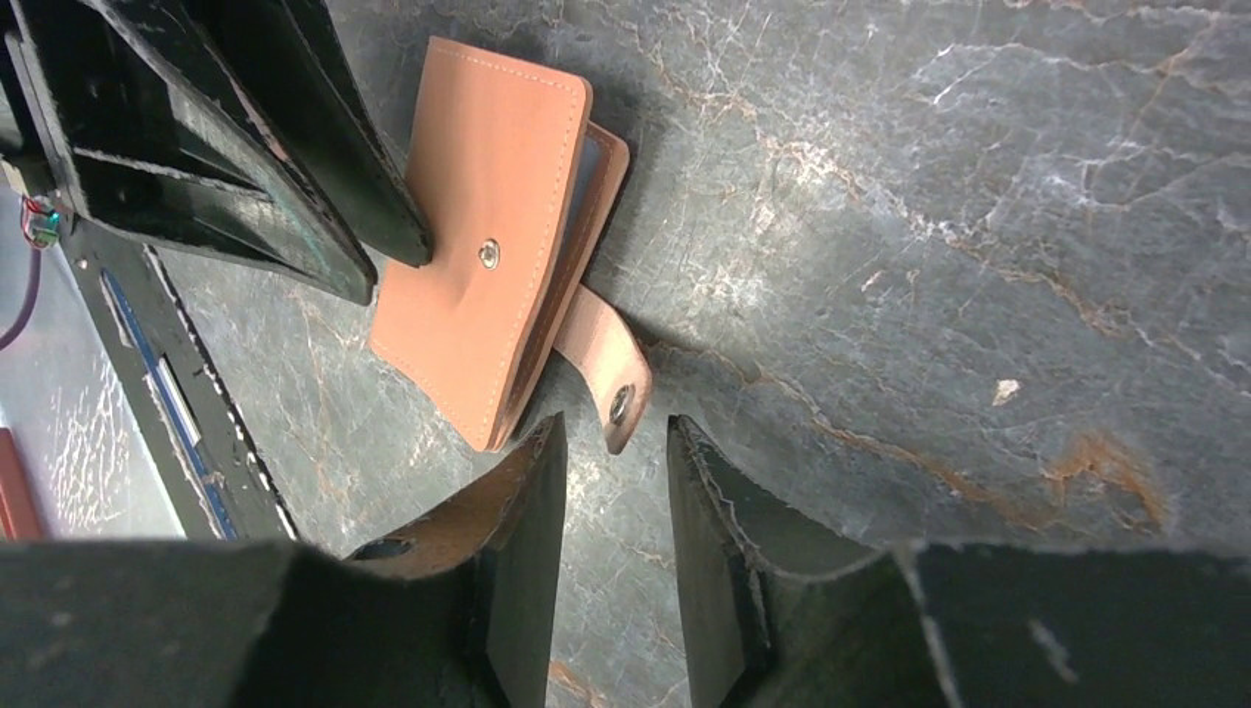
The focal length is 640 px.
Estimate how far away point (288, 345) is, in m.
0.295
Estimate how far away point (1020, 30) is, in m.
0.114
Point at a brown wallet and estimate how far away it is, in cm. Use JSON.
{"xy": [514, 177], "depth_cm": 16.7}
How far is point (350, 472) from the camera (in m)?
0.271
